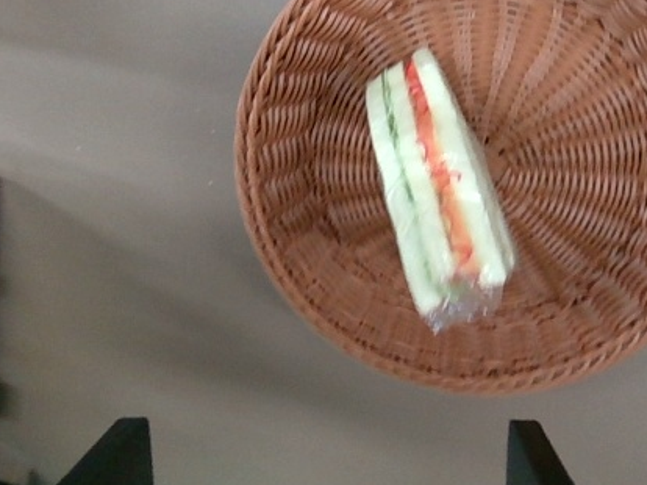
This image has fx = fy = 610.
### Would a rule saying the gripper must be to the left of the sandwich, in the camera's view, be satisfied?
Yes.

### If a rail moved the gripper sideways until it reached the sandwich, would it carry the gripper right or left in the camera image?
Right.

